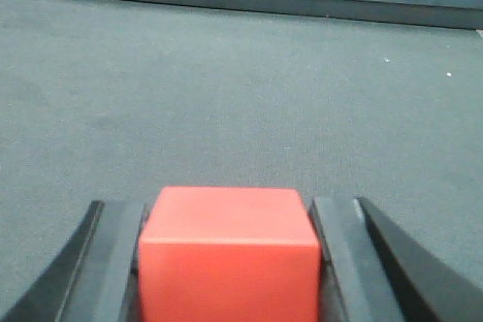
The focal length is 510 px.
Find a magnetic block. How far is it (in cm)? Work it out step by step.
Pixel: (230, 255)
Edges: (139, 272), (318, 272)
Span in the image = 318 − 139 = 179 px
Physical span ≈ 3.2 cm
Distance from the camera = focal length × physical span / span in the image = 510 × 3.2 / 179 = 9.1 cm
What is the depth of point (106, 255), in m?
0.090
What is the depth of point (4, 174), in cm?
54.2
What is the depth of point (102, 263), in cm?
8.8
